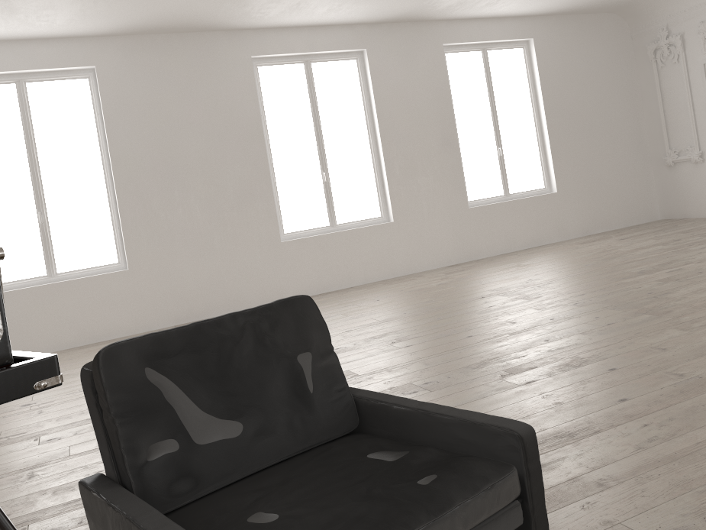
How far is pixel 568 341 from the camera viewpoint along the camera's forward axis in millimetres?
4964

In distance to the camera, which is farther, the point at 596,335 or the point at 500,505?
the point at 596,335

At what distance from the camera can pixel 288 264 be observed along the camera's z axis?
9497 millimetres

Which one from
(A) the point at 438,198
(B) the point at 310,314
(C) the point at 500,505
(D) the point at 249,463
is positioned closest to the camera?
(C) the point at 500,505

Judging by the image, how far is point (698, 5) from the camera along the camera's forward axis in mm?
10553

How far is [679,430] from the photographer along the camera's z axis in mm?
3147

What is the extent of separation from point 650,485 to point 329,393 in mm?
1343

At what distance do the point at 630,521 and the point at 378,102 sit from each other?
27.0 feet

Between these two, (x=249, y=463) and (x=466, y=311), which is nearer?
(x=249, y=463)

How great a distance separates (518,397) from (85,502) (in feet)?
8.46

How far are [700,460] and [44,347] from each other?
753 centimetres

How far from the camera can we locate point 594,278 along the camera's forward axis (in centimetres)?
736

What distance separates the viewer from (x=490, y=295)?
7367 mm

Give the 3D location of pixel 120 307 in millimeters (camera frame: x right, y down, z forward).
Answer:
(-2938, 529, 8647)

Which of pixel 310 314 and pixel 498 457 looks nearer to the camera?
pixel 498 457

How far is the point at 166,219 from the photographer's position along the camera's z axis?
28.9 feet

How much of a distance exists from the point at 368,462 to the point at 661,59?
38.1ft

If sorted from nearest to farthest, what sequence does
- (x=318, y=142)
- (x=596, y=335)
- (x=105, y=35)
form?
(x=596, y=335) → (x=105, y=35) → (x=318, y=142)

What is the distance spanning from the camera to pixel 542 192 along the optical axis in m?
11.4

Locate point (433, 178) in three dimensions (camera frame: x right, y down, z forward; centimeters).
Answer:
(124, -134, 1036)

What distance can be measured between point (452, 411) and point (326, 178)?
787 cm

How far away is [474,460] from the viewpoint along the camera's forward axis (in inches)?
75.4

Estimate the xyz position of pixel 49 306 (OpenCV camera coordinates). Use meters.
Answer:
(-3.69, 0.50, 8.32)
